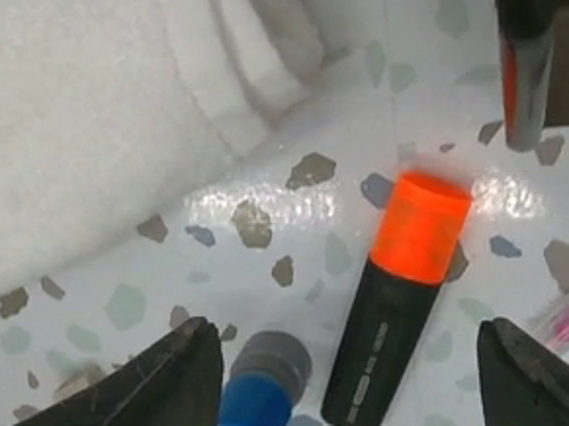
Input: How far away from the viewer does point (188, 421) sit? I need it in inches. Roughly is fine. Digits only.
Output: 5
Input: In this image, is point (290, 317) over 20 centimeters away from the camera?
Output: yep
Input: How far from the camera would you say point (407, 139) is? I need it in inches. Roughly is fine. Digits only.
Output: 10
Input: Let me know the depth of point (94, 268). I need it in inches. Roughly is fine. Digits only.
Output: 12
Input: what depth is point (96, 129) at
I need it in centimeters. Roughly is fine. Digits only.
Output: 25
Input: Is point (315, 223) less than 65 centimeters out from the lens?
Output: yep
